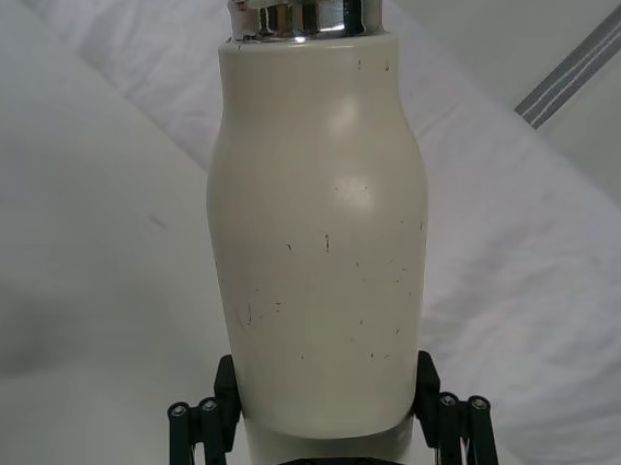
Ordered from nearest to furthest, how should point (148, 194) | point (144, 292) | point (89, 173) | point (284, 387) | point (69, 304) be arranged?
1. point (284, 387)
2. point (69, 304)
3. point (144, 292)
4. point (89, 173)
5. point (148, 194)

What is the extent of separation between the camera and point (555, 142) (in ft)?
2.161

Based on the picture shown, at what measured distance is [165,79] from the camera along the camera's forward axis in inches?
23.45

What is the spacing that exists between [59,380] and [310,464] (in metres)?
0.182

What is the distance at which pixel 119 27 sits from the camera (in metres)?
0.592

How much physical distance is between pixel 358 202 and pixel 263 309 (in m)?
0.043

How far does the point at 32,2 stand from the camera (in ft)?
2.018

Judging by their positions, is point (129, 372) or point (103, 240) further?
point (103, 240)

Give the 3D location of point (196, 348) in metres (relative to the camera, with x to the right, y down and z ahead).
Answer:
(-0.086, 0.087, 0.325)

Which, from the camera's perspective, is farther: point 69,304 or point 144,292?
point 144,292

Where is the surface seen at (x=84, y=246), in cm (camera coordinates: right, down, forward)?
(-17.2, 1.1, 32.8)

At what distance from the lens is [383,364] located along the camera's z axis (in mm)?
139

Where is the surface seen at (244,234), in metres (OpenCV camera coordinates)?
(-0.018, 0.001, 0.119)

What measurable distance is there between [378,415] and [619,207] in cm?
50.0

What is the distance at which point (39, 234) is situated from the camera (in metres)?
0.307

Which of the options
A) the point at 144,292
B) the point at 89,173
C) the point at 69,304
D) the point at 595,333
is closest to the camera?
the point at 69,304

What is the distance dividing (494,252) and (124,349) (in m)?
0.445

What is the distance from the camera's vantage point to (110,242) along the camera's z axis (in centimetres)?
34.9

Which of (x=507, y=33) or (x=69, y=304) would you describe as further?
(x=507, y=33)

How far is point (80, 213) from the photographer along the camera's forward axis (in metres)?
0.352

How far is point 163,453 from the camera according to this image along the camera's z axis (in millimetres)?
248

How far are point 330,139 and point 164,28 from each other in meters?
0.569

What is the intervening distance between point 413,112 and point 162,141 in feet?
1.035
